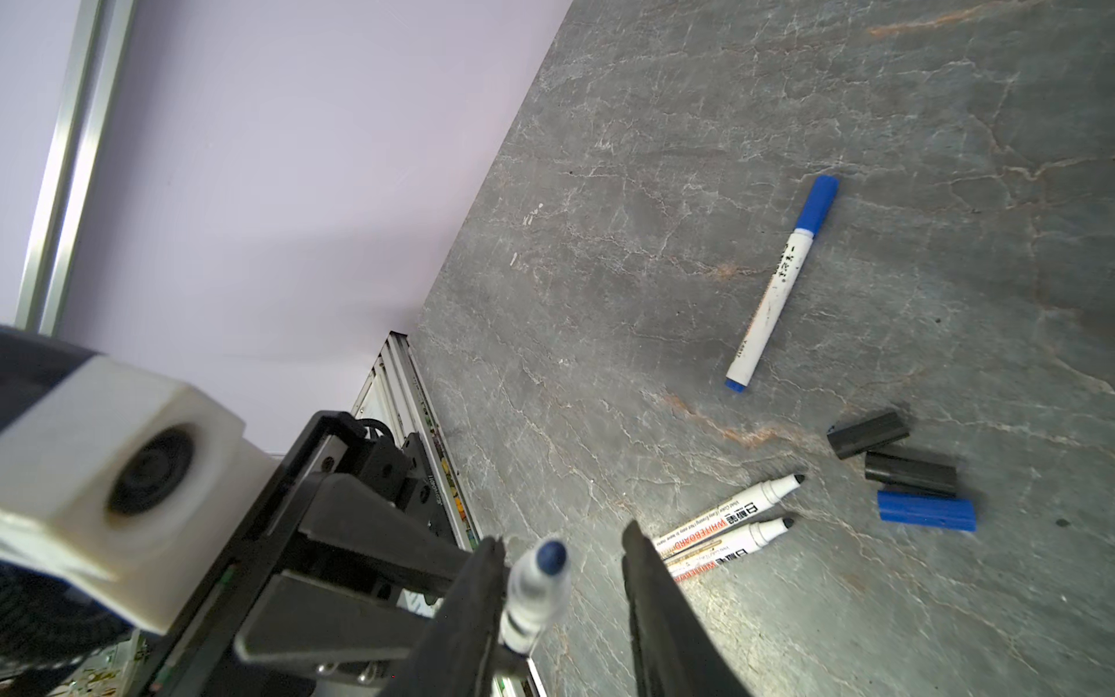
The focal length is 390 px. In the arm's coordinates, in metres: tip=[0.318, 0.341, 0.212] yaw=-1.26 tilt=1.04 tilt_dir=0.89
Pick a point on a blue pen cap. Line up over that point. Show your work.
Blue pen cap: at (822, 192)
Going straight down, the gripper lands at: (788, 513)
Offset right in the picture ≈ 0.055 m
Offset up in the picture ≈ 0.178 m
Picture right, in the arm's axes = (cos(yaw), sin(yaw)) = (cos(-1.26), sin(-1.26)) = (0.306, -0.952)
Picture up, in the arm's axes = (-sin(yaw), cos(yaw)) = (0.952, 0.306)
Move = offset right · picture right + offset up · picture up = 0.055 · (0.306, -0.952) + 0.178 · (0.952, 0.306) = (0.186, 0.002) m
New position = tip + move = (0.318, 0.341) + (0.186, 0.002) = (0.504, 0.343) m
Distance to move = √(0.186² + 0.002²) = 0.186 m
Lined up before moving (within 0.02 m)? 0.186 ≥ 0.02, so no
